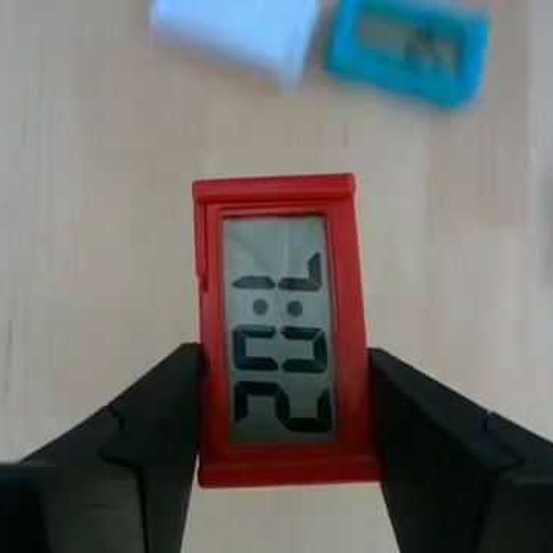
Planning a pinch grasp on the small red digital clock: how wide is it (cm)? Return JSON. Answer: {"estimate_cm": 3.3}
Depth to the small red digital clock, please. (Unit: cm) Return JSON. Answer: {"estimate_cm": 9.9}
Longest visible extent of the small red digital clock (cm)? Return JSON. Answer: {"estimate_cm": 6.1}
